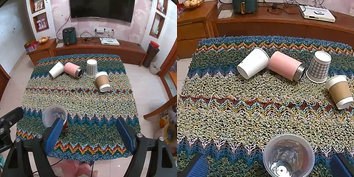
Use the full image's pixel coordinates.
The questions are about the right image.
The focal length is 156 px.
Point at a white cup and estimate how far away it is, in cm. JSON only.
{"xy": [253, 63], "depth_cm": 42.9}
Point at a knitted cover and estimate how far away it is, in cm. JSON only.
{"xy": [241, 119], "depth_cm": 40.4}
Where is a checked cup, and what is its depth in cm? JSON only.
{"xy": [319, 66], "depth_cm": 42.1}
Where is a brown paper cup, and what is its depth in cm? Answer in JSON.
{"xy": [339, 91], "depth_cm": 39.5}
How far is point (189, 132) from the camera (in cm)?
38.1
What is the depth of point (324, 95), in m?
0.45
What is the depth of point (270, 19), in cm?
117.2
